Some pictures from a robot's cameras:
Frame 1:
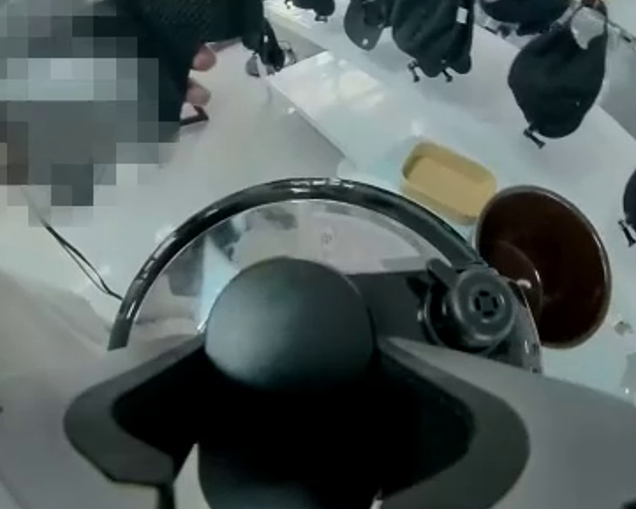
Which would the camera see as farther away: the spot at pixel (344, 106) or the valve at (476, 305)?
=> the spot at pixel (344, 106)
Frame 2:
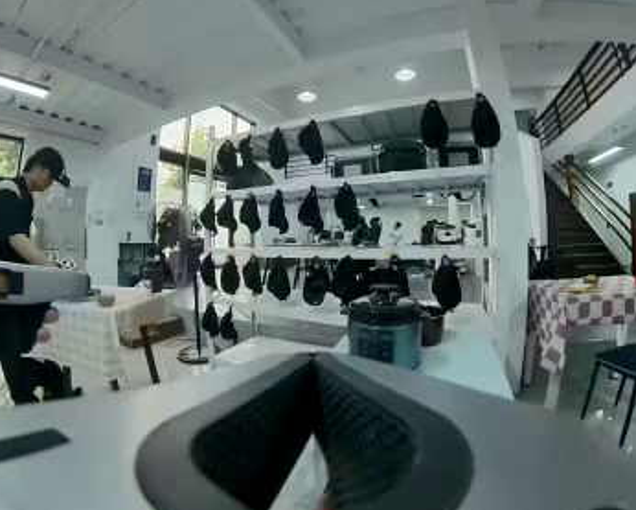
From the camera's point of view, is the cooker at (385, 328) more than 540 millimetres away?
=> yes
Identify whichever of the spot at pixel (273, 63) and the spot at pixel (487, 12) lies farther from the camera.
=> the spot at pixel (273, 63)
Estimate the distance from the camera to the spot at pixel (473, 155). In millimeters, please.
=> 1430 millimetres
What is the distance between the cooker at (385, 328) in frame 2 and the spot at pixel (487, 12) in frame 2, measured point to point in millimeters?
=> 2461 millimetres
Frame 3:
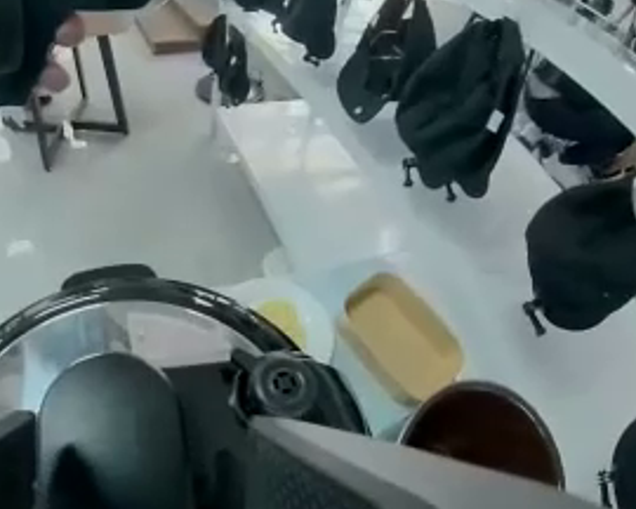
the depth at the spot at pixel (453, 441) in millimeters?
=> 432 millimetres
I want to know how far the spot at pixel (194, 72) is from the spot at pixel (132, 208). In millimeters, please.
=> 1305 millimetres
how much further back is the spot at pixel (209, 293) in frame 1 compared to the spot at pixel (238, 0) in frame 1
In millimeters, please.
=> 59 millimetres
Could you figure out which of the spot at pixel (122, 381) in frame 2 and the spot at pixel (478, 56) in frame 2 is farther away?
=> the spot at pixel (122, 381) in frame 2
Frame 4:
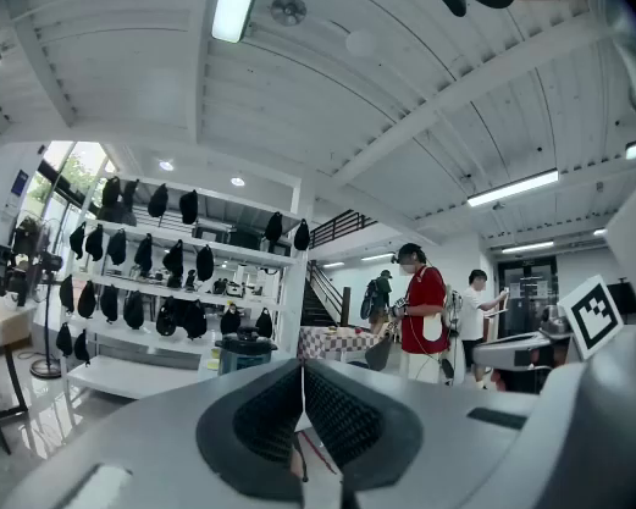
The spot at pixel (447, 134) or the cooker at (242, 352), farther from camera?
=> the spot at pixel (447, 134)
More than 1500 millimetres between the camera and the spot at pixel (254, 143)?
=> yes
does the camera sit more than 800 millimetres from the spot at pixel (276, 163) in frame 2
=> yes
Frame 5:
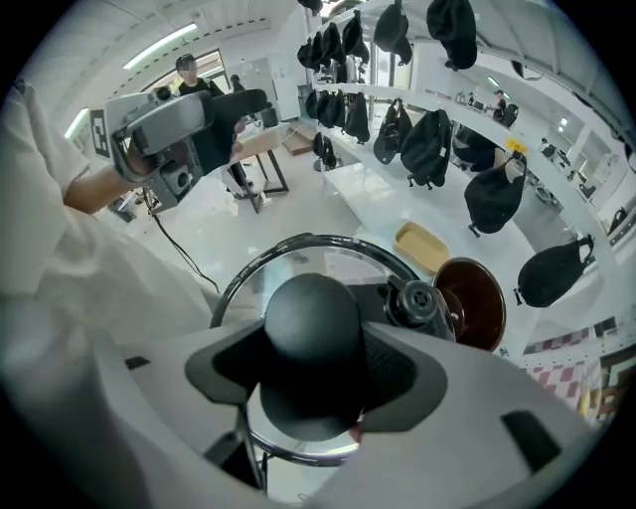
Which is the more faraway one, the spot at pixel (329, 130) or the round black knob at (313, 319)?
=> the spot at pixel (329, 130)
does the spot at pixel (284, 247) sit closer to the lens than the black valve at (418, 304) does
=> no
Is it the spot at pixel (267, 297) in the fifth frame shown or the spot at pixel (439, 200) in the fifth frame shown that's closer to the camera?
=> the spot at pixel (267, 297) in the fifth frame shown
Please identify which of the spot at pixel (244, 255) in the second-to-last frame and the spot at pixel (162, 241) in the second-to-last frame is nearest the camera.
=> the spot at pixel (162, 241) in the second-to-last frame
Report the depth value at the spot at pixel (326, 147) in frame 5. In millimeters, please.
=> 1109 millimetres
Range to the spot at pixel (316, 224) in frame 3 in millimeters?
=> 1268 millimetres
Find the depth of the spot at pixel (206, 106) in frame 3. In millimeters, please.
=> 1878 millimetres
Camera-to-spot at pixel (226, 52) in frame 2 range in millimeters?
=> 2203 millimetres
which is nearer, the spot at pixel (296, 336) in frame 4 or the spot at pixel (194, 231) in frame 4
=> the spot at pixel (194, 231) in frame 4
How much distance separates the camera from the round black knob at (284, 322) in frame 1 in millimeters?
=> 100 millimetres
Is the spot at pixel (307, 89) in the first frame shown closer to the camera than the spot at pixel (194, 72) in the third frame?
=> yes
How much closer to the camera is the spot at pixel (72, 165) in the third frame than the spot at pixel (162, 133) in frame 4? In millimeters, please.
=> 250 millimetres
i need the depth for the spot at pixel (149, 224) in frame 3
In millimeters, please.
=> 1285 millimetres
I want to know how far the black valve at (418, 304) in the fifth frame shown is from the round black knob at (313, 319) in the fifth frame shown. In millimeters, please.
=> 85 millimetres
